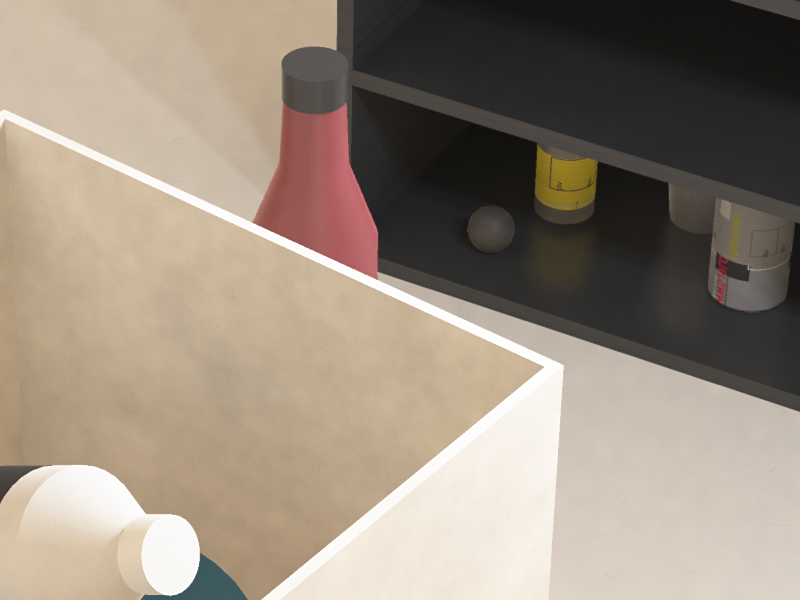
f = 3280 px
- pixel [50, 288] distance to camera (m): 1.5
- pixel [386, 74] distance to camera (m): 2.7
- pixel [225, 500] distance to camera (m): 1.5
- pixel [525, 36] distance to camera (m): 2.7
